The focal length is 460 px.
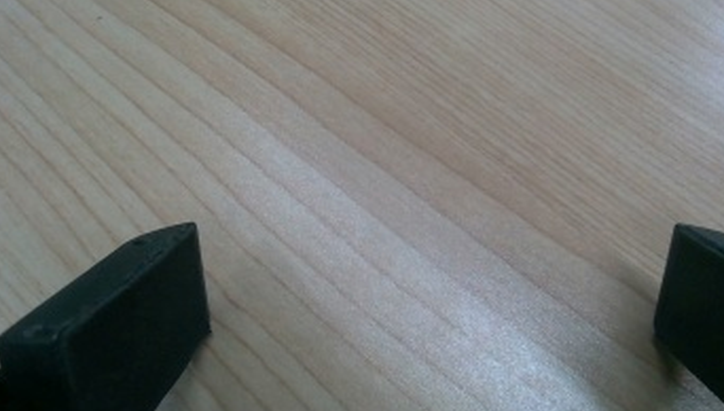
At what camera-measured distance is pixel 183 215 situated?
11.0cm

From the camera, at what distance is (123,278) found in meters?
0.065

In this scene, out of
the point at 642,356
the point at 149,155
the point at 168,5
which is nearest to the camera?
the point at 642,356

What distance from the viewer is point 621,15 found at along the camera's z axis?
13.3 centimetres

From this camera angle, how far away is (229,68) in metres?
0.130

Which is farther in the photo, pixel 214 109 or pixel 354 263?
pixel 214 109

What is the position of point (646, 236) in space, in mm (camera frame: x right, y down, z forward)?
(65, 7, 101)

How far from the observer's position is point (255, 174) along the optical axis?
0.114 m

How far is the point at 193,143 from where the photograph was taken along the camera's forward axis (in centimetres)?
11.9

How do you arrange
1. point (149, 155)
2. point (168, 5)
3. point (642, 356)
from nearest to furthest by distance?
point (642, 356), point (149, 155), point (168, 5)

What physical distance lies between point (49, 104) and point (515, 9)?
133 millimetres

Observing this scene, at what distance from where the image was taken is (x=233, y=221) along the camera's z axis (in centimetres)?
10.8

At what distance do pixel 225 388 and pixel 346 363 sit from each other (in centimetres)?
2.4

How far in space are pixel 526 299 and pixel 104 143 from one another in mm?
109

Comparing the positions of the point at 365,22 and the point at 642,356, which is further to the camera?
the point at 365,22

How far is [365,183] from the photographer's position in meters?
0.111

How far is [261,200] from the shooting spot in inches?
4.35

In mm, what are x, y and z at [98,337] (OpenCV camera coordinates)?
(-33, 17, 59)

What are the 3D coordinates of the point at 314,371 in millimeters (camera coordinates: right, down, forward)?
(-9, 33, 92)

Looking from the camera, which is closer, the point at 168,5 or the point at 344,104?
the point at 344,104

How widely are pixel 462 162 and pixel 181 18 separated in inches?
3.74

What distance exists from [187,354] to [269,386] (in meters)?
0.019

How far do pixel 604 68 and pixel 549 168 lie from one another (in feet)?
0.127
